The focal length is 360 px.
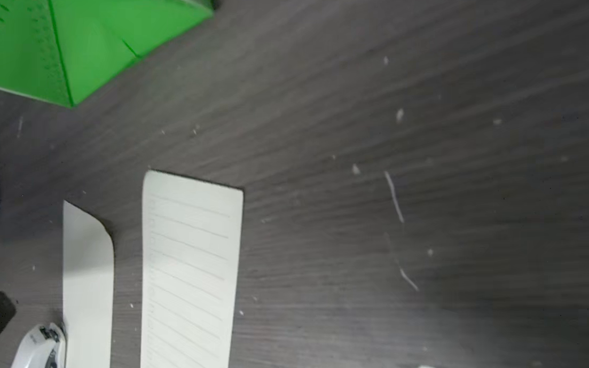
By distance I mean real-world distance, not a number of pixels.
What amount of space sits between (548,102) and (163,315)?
18.8 cm

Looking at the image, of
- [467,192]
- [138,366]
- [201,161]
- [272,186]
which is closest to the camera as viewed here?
[467,192]

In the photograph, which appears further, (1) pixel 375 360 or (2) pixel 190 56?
(2) pixel 190 56

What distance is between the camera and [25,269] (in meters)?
0.29

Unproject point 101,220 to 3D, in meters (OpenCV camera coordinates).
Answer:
(-0.130, 0.023, 0.223)

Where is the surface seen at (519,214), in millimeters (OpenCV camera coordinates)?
(61, 9, 112)

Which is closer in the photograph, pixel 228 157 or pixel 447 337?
pixel 447 337

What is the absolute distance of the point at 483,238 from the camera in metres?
0.12

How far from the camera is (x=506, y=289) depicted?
0.372ft

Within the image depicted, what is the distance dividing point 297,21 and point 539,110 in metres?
0.08

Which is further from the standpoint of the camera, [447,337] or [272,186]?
[272,186]

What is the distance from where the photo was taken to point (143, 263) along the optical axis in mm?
202

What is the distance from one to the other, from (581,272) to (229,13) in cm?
14.8

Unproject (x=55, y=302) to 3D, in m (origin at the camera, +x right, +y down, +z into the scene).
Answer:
(-0.201, 0.092, 0.265)

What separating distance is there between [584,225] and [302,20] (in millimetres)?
105

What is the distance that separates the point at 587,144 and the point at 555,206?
1.6 cm

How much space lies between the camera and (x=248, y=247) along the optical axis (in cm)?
16.1

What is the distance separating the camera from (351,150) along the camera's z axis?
5.35 inches

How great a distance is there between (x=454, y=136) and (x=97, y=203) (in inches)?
8.23

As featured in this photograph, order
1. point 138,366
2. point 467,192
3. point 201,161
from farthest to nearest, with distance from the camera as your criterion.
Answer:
point 138,366 → point 201,161 → point 467,192

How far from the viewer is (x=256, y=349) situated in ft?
0.53

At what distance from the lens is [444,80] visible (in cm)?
12.1

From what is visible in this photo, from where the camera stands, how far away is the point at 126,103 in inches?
7.98
